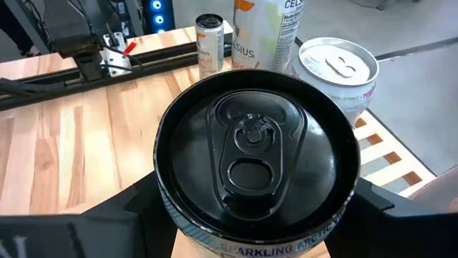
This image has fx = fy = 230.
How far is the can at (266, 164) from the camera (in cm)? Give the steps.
Real size ≈ 6.5 cm
Edges: (154, 164), (359, 164)
Apparent size = 359 - 154 = 205 px
Depth = focal length × real size / apparent size = 230 × 6.5 / 205 = 7.3 cm
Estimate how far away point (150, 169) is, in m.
0.424
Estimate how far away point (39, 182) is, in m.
0.404
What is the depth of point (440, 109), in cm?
170.0
